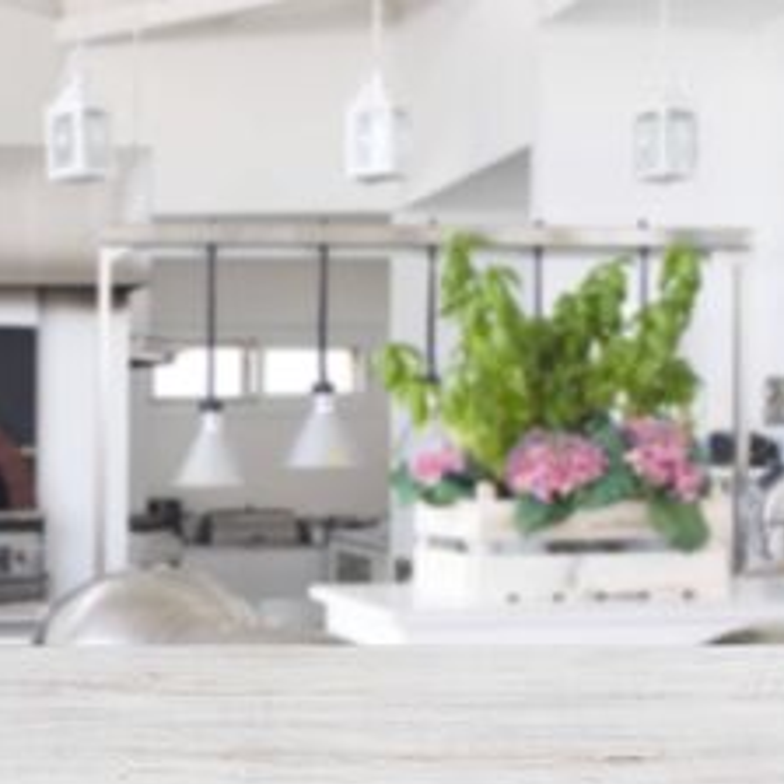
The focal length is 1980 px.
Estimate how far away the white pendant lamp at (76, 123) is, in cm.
579.7
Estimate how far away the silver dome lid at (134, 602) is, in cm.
210.5
